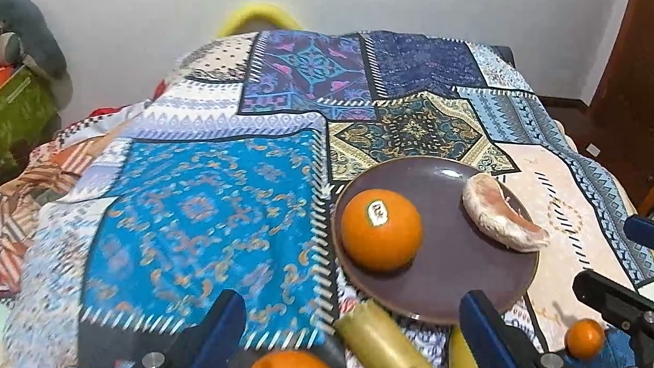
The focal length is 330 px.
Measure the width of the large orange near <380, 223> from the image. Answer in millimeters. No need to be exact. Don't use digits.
sixty-two millimetres

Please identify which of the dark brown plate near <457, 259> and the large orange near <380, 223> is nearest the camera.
the large orange

